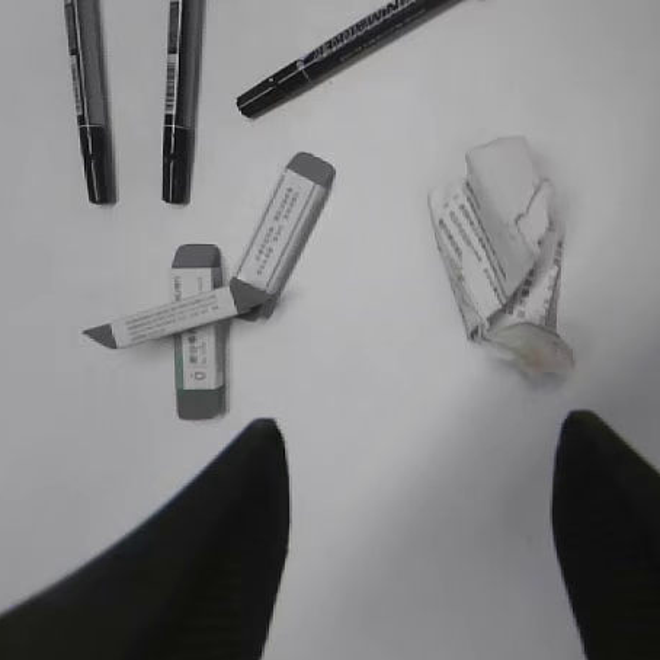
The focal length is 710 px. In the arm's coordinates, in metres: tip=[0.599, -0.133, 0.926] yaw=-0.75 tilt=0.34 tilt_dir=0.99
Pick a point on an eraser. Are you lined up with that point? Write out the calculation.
Eraser: at (196, 275)
Where the gripper would land: (438, 350)
Gap right in the picture ~ -0.090 m
Gap up in the picture ~ 0.029 m
Picture right, in the arm's axes = (cos(yaw), sin(yaw)) = (cos(-0.75), sin(-0.75)) = (0.732, -0.682)
Picture up, in the arm's axes = (-sin(yaw), cos(yaw)) = (0.682, 0.732)
Move = gap right * picture right + gap up * picture up = -0.090 * (0.732, -0.682) + 0.029 * (0.682, 0.732) = (-0.046, 0.083) m
Goal = tip + move = (0.599, -0.133) + (-0.046, 0.083) = (0.553, -0.050) m
Length of the move = sqrt((-0.046)**2 + 0.083**2) = 0.095 m
Lined up (within 0.02 m)? 0.095 >= 0.02, so no
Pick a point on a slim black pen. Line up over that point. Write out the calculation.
Slim black pen: at (93, 112)
Where the gripper would land: (438, 350)
Gap right in the picture ~ -0.128 m
Gap up in the picture ~ 0.089 m
Picture right, in the arm's axes = (cos(yaw), sin(yaw)) = (cos(-0.75), sin(-0.75)) = (0.732, -0.682)
Picture up, in the arm's axes = (-sin(yaw), cos(yaw)) = (0.682, 0.732)
Move = gap right * picture right + gap up * picture up = -0.128 * (0.732, -0.682) + 0.089 * (0.682, 0.732) = (-0.033, 0.152) m
Goal = tip + move = (0.599, -0.133) + (-0.033, 0.152) = (0.566, 0.019) m
Length of the move = sqrt((-0.033)**2 + 0.152**2) = 0.156 m
Lined up to begin with (within 0.02 m)? 0.156 >= 0.02, so no
